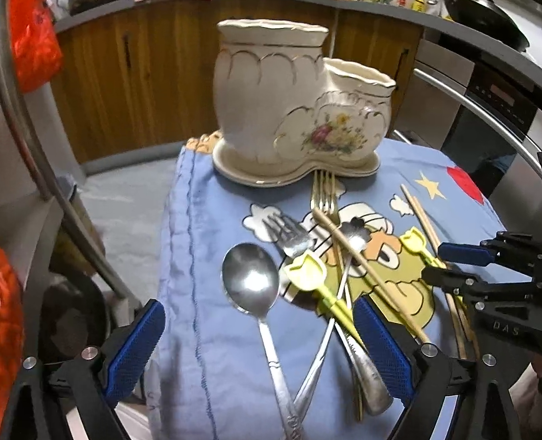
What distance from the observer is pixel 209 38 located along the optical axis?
2.399 ft

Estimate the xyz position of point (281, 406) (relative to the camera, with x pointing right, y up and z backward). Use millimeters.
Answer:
(7, -109, -114)

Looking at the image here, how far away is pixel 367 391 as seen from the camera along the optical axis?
0.387 ft

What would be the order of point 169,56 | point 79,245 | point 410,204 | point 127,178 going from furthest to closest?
point 127,178 → point 169,56 → point 79,245 → point 410,204

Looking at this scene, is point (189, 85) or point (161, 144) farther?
point (161, 144)

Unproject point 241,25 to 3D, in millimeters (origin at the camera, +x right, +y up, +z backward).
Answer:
(-18, 130, -124)

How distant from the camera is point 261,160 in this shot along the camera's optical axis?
20.5cm

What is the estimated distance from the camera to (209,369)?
4.86 inches

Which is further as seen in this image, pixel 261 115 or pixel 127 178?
pixel 127 178

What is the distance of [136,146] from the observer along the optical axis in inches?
38.42

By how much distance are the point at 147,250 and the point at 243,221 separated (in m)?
0.684

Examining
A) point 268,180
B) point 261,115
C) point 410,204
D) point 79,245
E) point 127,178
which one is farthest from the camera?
point 127,178

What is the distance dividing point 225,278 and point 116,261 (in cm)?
74.6

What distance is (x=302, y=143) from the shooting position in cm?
20.0

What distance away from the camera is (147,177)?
3.285ft

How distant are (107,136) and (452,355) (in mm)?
1247

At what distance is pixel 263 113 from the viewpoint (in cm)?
16.6

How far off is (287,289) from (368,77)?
226mm

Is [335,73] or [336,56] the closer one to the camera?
[335,73]

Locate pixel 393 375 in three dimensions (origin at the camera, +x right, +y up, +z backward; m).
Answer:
(0.045, -0.055, -0.068)

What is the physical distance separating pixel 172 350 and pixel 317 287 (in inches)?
3.99

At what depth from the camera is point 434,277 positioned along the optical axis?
16.6 cm
